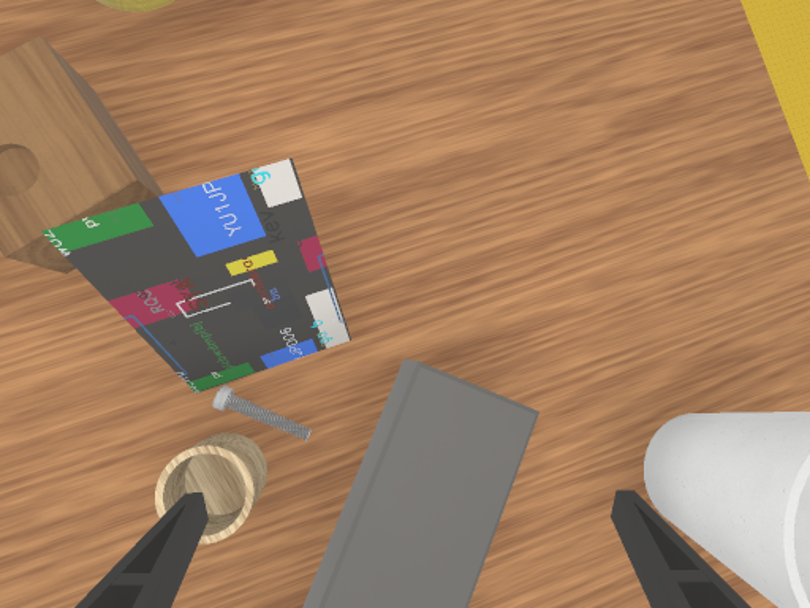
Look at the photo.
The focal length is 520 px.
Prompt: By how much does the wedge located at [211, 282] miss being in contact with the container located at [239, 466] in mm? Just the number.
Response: 18

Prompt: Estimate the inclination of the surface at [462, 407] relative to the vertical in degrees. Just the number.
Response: 90

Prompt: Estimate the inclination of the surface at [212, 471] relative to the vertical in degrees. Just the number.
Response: 90

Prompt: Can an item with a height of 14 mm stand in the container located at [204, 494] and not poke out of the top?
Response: yep

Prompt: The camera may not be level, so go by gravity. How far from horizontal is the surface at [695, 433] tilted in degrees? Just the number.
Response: 83

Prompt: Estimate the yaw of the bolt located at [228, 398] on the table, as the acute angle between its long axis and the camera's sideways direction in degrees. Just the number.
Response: 24

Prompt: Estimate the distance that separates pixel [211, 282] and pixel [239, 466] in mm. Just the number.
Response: 65

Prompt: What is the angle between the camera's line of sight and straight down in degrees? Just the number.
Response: 8

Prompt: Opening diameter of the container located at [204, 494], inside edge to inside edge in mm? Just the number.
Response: 27

